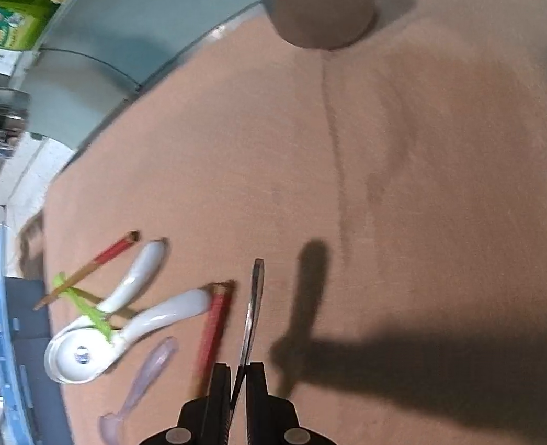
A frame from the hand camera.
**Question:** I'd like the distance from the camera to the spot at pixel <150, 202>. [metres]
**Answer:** Maybe 0.18 metres.

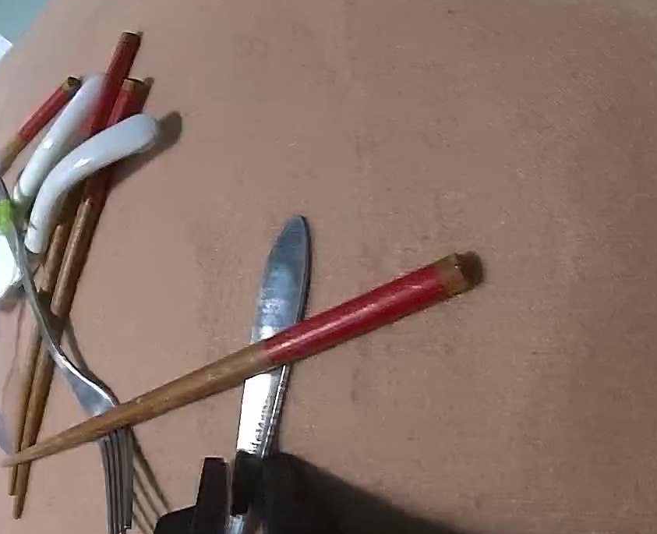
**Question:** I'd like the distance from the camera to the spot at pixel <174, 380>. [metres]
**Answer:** Maybe 0.14 metres.

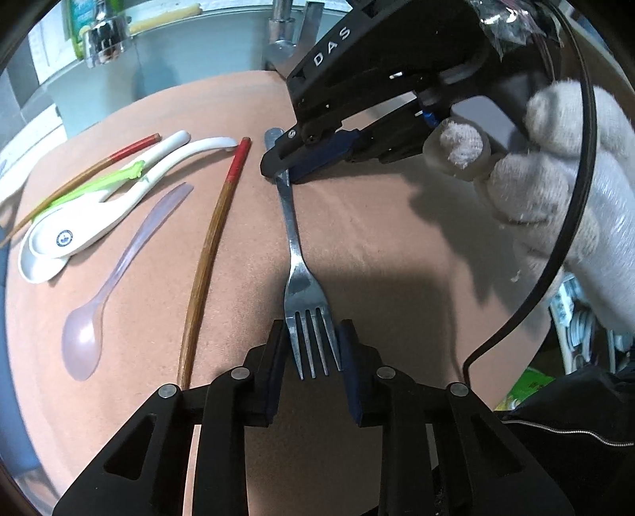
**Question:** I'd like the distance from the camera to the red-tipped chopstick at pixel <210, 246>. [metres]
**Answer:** Maybe 0.13 metres.

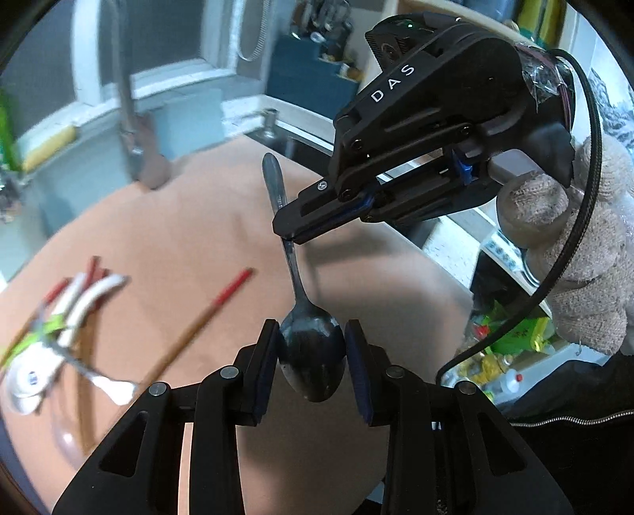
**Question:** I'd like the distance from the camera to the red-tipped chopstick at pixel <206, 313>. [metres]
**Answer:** Maybe 0.18 metres.

